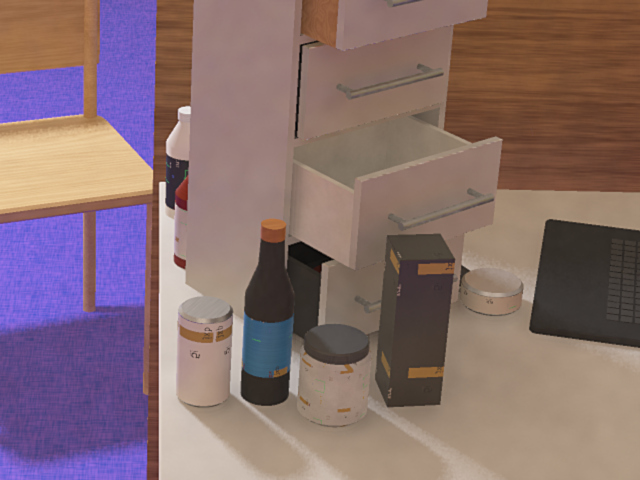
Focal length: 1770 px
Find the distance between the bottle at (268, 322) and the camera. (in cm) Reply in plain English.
Relative to the camera, the bottle at (268, 322) sits at a depth of 211 cm.

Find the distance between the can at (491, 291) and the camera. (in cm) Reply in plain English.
Relative to the camera, the can at (491, 291) sits at a depth of 240 cm.

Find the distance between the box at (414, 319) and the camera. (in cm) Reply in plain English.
Relative to the camera, the box at (414, 319) sits at a depth of 213 cm.

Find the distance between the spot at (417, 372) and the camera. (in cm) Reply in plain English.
Relative to the camera, the spot at (417, 372) sits at a depth of 216 cm.

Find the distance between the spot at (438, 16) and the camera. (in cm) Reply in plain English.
Relative to the camera, the spot at (438, 16) sits at a depth of 218 cm.

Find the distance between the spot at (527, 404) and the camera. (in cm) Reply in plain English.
Relative to the camera, the spot at (527, 404) sits at a depth of 220 cm.

